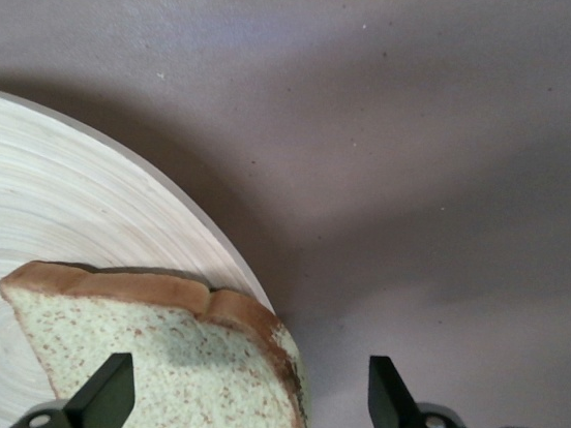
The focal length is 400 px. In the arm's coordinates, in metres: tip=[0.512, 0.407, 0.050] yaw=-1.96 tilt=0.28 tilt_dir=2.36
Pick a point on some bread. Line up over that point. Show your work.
Bread: at (221, 392)
Spot straight below the gripper: (254, 364)
Offset right in the image ≈ -0.012 m
Offset up in the image ≈ -0.007 m
Image right, in the arm's axes = (cos(yaw), sin(yaw)) = (cos(-1.96), sin(-1.96)) = (-0.379, -0.925)
Image up, in the arm's axes = (-sin(yaw), cos(yaw)) = (0.925, -0.379)
Move = offset right * image right + offset up * image up = -0.012 * (-0.379, -0.925) + (-0.007) * (0.925, -0.379) = (-0.002, 0.014) m
Goal = tip + move = (0.512, 0.407) + (-0.002, 0.014) = (0.510, 0.421) m
Distance to move = sqrt((-0.002)^2 + 0.014^2) = 0.014 m
Lined up before moving (within 0.02 m)? 0.014 < 0.02, so yes
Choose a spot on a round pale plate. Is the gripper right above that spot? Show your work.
Round pale plate: at (42, 188)
Spot straight below the gripper: (254, 364)
Offset right in the image ≈ -0.089 m
Offset up in the image ≈ 0.068 m
Image right, in the arm's axes = (cos(yaw), sin(yaw)) = (cos(-1.96), sin(-1.96)) = (-0.379, -0.925)
Image up, in the arm's axes = (-sin(yaw), cos(yaw)) = (0.925, -0.379)
Move = offset right * image right + offset up * image up = -0.089 * (-0.379, -0.925) + 0.068 * (0.925, -0.379) = (0.097, 0.057) m
Goal = tip + move = (0.512, 0.407) + (0.097, 0.057) = (0.609, 0.464) m
Distance to move = sqrt(0.097^2 + 0.057^2) = 0.113 m
Lined up (within 0.02 m)? 0.113 >= 0.02, so no
